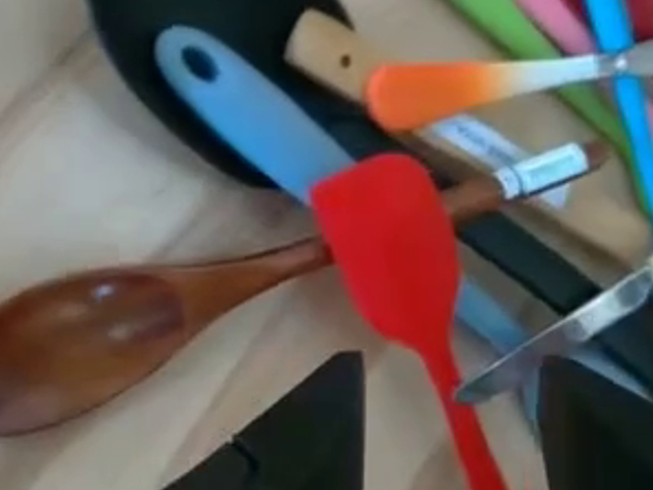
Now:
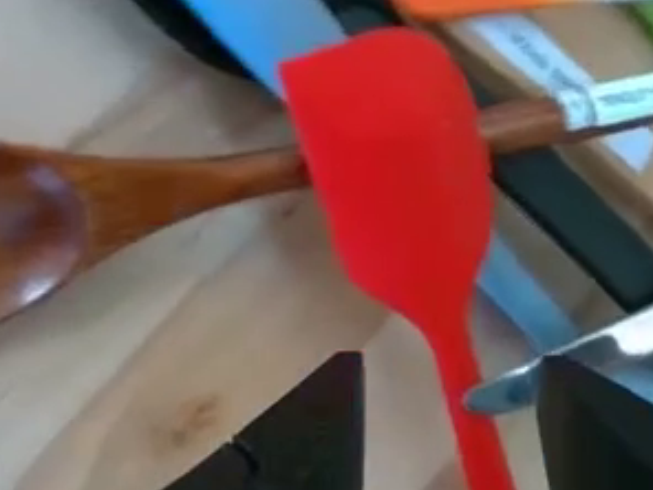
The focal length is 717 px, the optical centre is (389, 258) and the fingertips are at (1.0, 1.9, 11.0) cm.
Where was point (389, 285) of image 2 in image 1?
[394, 327]
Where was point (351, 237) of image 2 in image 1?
[366, 298]
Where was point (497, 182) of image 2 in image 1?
[458, 237]
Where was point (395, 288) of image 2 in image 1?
[398, 327]
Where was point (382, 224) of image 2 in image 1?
[387, 286]
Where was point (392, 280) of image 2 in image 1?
[395, 323]
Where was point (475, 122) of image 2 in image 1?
[442, 205]
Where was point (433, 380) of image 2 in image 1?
[428, 386]
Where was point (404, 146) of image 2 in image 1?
[398, 232]
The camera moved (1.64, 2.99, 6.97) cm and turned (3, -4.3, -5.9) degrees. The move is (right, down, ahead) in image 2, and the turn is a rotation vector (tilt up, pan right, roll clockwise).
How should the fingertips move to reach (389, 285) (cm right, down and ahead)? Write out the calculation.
Same point in image 1: (394, 327)
Lens distortion: small
Without the rotation = (394, 327) rotated by (-3, 4.3, 5.9) degrees = (439, 368)
Shift in y = 368 - 285 = 83 px
Pixels from centre = 368 - 258 = 110 px
Depth = (focal length * move down - pixels from centre * move ahead) / shift = (717 * 2.99 - 110 * 6.97) / 83 = (2143.83 - 766.7) / 83 = 1377.13 / 83 = 16.6 cm
Right of the camera = (x - centre x) * depth / focal length = (389 - 389) * 16.6 / 717 = 0.0 cm
Down from the camera = (y - centre y) * depth / focal length = (285 - 258) * 16.6 / 717 = 0.6 cm
Offset = (right, down, depth) - fingertips = (0.0, 0.6, 16.6) - (1.0, 1.9, 11.0) = (-1.0, -1.3, 5.6) cm
Would the fingertips close on that exact spot? no
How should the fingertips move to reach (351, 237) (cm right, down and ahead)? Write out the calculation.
Same point in image 1: (366, 298)
Lens distortion: small
Without the rotation = (366, 298) rotated by (-3, 4.3, 5.9) degrees = (414, 336)
Shift in y = 336 - 237 = 99 px
Pixels from centre = 336 - 258 = 78 px
Depth = (focal length * move down - pixels from centre * move ahead) / shift = (717 * 2.99 - 78 * 6.97) / 99 = (2143.83 - 543.66) / 99 = 1600.17 / 99 = 16.2 cm
Right of the camera = (x - centre x) * depth / focal length = (351 - 389) * 16.2 / 717 = -0.9 cm
Down from the camera = (y - centre y) * depth / focal length = (237 - 258) * 16.2 / 717 = -0.5 cm
Offset = (right, down, depth) - fingertips = (-0.9, -0.5, 16.2) - (1.0, 1.9, 11.0) = (-1.9, -2.4, 5.2) cm
Would the fingertips close on that exact spot? no
